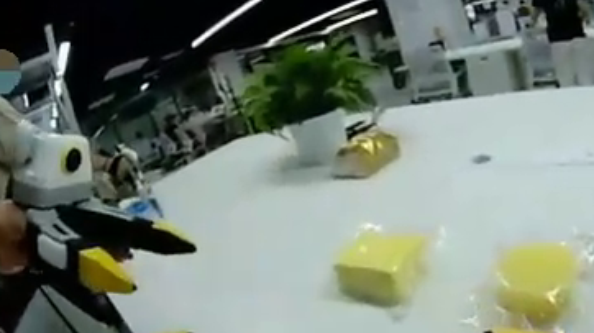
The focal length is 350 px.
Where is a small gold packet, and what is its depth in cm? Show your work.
Pixel: (366, 153)
Opposite edges: (335, 176), (392, 135)
Span in pixels = sqrt((392 - 335)^2 + (176 - 135)^2) = 70 px
True span ≈ 16.2 cm
Depth = focal length * true span / span in pixels = 350 * 16.2 / 70 = 81.0 cm
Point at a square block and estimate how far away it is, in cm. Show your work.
Pixel: (381, 264)
Opposite edges: (337, 261), (420, 273)
Span in pixels = sqrt((420 - 337)^2 + (273 - 261)^2) = 84 px
True span ≈ 9.4 cm
Depth = focal length * true span / span in pixels = 350 * 9.4 / 84 = 39.2 cm
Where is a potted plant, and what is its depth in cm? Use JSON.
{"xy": [312, 100], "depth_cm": 86.0}
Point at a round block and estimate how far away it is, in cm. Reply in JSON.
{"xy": [540, 279], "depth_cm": 25.4}
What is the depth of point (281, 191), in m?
0.845
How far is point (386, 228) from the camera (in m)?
0.509
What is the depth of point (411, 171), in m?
0.693
